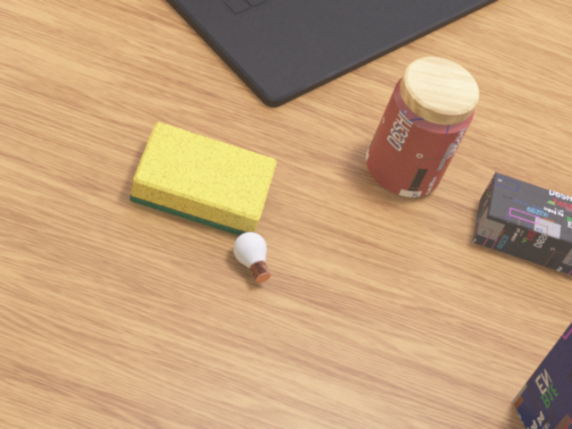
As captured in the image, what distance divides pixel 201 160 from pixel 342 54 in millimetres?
191

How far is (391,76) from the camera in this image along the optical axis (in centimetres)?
105.7

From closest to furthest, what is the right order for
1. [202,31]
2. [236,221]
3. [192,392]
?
1. [192,392]
2. [236,221]
3. [202,31]

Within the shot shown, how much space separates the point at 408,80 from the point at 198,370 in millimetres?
262

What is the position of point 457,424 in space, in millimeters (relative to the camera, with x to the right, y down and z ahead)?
(119, 146, 860)

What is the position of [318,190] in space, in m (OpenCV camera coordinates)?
(0.025, -0.018, 0.961)

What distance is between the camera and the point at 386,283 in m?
0.92

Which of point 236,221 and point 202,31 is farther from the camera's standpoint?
point 202,31

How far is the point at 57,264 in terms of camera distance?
2.841 ft

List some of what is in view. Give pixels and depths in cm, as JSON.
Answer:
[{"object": "jar", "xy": [422, 126], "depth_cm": 91.0}, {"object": "sponge", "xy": [202, 180], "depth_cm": 90.6}]

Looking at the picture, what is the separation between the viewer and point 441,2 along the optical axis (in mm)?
1112

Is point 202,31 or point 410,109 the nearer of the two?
point 410,109

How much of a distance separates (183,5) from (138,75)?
8.3 centimetres

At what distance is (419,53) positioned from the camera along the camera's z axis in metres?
1.08

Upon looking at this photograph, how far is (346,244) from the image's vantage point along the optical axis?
0.93 meters

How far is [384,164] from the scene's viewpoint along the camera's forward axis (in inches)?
37.59

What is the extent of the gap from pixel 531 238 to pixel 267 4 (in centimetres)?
30.5

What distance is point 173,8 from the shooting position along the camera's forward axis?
1043mm
